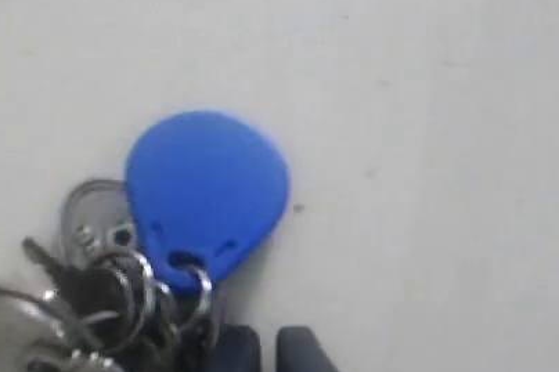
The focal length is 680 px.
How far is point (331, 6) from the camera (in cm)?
15.2
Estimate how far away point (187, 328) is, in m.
0.128
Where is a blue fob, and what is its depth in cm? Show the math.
Location: (208, 181)
Edge pixels: (175, 116), (239, 262)
Size in pixels = sqrt((239 - 175)^2 + (262 - 116)^2) = 159 px
Actual size: about 3.1 cm
Distance = focal length * actual size / size in pixels = 680 * 3.1 / 159 = 13.3 cm
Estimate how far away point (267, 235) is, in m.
0.129
